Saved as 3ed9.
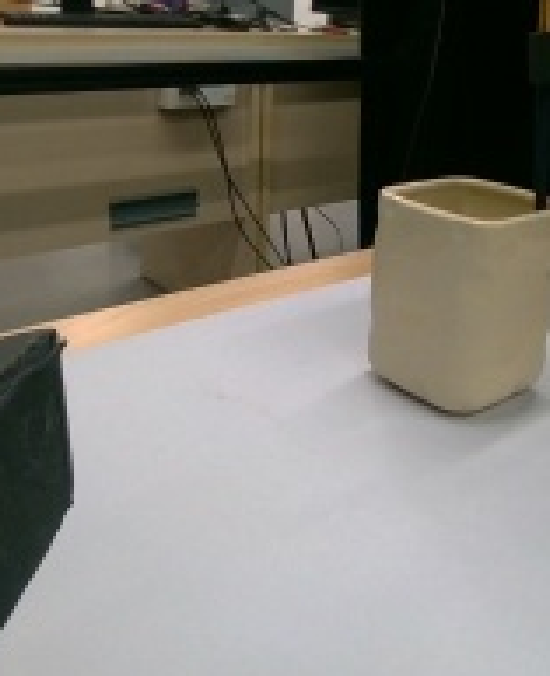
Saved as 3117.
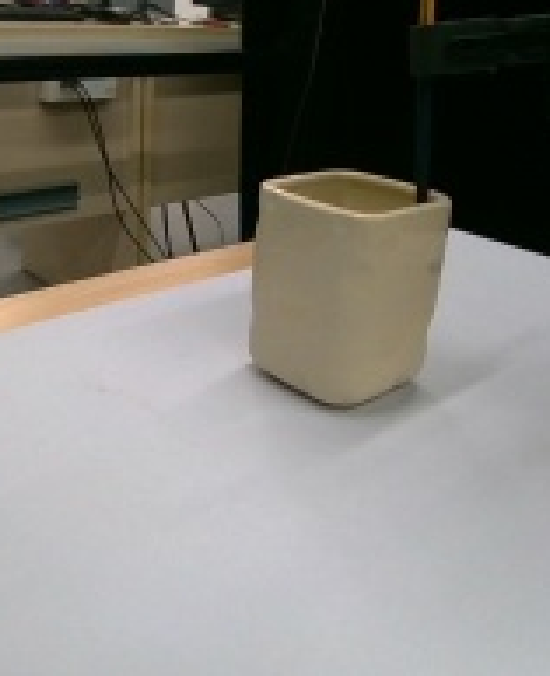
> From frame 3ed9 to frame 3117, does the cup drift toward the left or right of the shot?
Left.
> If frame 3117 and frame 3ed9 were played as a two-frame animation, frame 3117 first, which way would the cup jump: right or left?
Right.
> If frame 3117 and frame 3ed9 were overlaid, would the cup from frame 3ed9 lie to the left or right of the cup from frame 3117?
Right.
